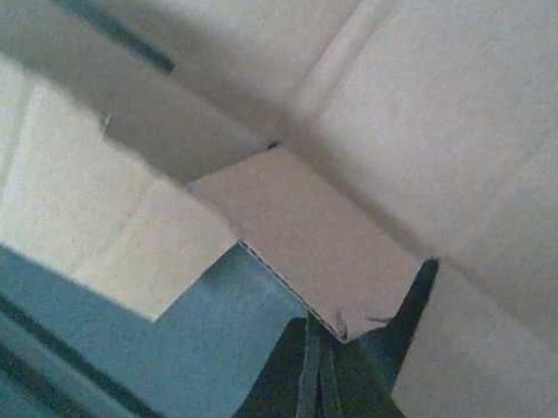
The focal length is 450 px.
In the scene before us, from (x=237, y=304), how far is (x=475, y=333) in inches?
2.39

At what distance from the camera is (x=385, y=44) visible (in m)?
0.105

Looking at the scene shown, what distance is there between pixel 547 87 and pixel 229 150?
0.237 ft

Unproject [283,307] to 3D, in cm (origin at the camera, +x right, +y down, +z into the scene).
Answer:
(0.1, 2.6, 12.0)

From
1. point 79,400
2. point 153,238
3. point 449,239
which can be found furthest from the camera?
point 79,400

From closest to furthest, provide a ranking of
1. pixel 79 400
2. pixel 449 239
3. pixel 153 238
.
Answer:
pixel 153 238
pixel 449 239
pixel 79 400

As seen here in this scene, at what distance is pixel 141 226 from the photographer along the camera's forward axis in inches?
3.24

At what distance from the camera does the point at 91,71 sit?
91 millimetres

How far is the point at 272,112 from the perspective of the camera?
0.380ft

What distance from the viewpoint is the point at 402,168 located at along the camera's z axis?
108mm

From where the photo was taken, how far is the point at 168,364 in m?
0.133

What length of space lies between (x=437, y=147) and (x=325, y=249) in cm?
4.0

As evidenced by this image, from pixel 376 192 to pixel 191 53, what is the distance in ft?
0.201

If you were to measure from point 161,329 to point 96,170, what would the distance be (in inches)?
2.67

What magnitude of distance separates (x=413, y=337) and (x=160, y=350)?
0.233 feet

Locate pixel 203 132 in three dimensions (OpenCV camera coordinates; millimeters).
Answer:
(-16, -16, 97)

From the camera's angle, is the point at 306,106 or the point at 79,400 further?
the point at 79,400

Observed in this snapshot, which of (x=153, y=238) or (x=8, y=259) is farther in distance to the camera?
(x=8, y=259)

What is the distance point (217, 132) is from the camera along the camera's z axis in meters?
0.099

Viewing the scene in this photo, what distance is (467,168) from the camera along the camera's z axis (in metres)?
0.103

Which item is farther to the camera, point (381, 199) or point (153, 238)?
point (381, 199)

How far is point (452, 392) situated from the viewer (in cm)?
10.7

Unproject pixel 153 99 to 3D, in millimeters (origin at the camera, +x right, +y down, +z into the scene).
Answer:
(-26, -23, 95)
